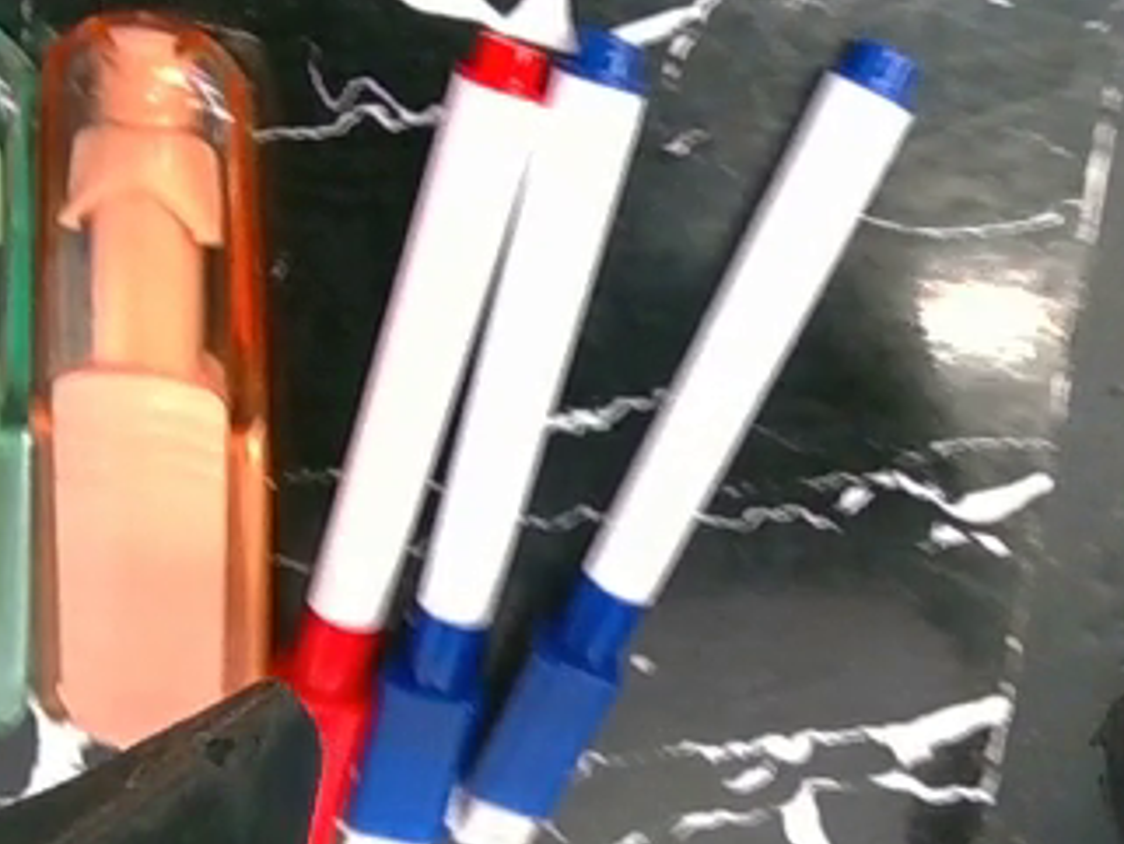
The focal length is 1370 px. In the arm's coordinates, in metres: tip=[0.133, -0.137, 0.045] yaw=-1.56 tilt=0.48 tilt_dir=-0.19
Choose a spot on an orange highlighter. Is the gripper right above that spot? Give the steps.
Orange highlighter: pixel (148, 299)
Going straight down, the gripper lands at: (691, 590)
Gap right in the image ~ -0.060 m
Gap up in the image ~ 0.043 m
Image right, in the arm's axes = (cos(yaw), sin(yaw)) = (cos(-1.56), sin(-1.56)) = (0.011, -1.000)
Image up, in the arm's axes = (-sin(yaw), cos(yaw)) = (1.000, 0.011)
Move = gap right * image right + gap up * image up = -0.060 * (0.011, -1.000) + 0.043 * (1.000, 0.011) = (0.042, 0.060) m
Goal = tip + move = (0.133, -0.137) + (0.042, 0.060) = (0.175, -0.077) m
Distance to move = sqrt(0.042**2 + 0.060**2) = 0.073 m
Lined up (within 0.02 m)? 0.073 >= 0.02, so no
